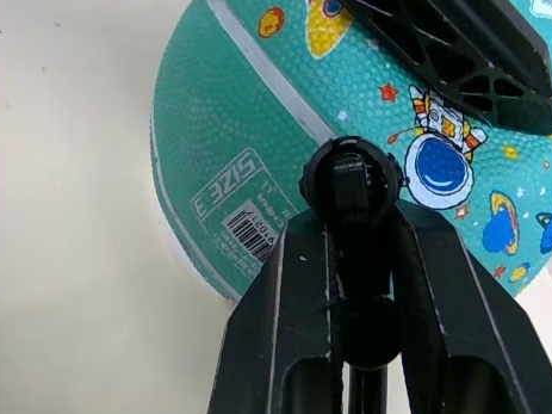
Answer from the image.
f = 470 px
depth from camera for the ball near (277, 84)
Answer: 0.116 m or so.
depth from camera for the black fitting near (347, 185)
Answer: 0.085 m or so.
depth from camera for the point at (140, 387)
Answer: 0.191 m or so.
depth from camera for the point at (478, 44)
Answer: 0.103 m or so.
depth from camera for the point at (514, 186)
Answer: 0.119 m or so.
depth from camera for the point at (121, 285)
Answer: 0.202 m or so.
